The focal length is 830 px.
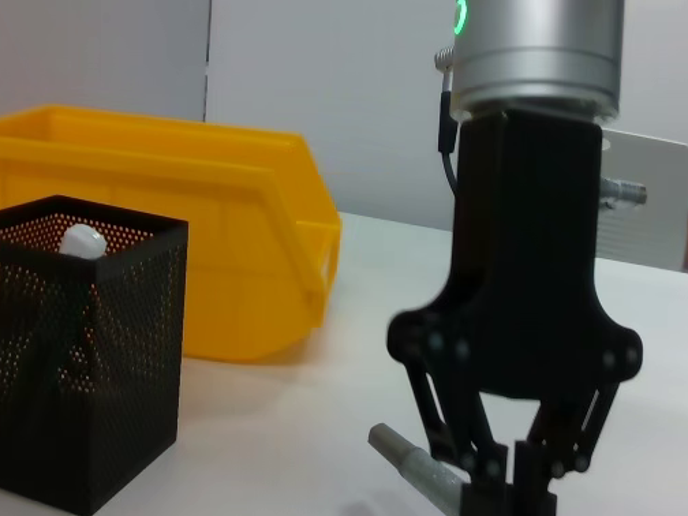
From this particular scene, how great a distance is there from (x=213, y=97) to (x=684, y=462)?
2.129ft

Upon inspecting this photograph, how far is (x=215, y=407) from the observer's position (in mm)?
441

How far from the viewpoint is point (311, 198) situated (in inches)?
22.94

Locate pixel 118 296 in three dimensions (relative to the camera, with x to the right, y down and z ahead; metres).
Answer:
(-0.089, 0.015, 0.324)

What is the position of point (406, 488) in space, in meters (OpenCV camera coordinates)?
(0.029, 0.107, 0.390)

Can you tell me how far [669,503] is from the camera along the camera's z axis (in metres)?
0.41

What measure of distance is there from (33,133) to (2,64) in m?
0.09

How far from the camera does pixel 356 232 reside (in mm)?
813

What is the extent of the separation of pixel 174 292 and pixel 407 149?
588mm

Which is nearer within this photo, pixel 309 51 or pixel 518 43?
pixel 518 43

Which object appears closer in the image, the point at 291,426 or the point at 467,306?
the point at 467,306

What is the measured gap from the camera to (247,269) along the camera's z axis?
0.47 meters

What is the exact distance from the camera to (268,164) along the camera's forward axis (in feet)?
1.88

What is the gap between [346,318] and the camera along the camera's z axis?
58.8cm

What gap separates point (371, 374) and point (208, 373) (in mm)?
99

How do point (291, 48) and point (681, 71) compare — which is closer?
point (291, 48)

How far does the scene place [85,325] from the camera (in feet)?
1.03
